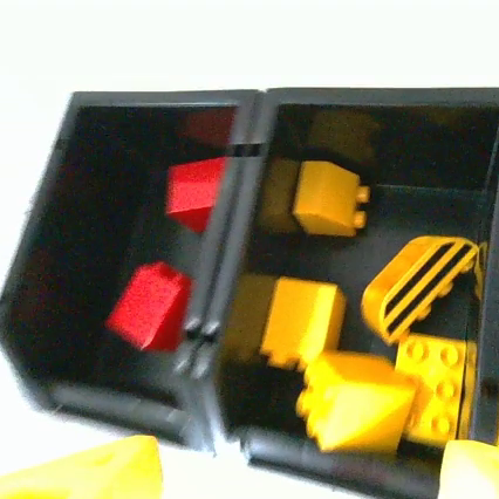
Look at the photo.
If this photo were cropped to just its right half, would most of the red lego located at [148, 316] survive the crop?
no
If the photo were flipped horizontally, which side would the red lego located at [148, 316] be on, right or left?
right
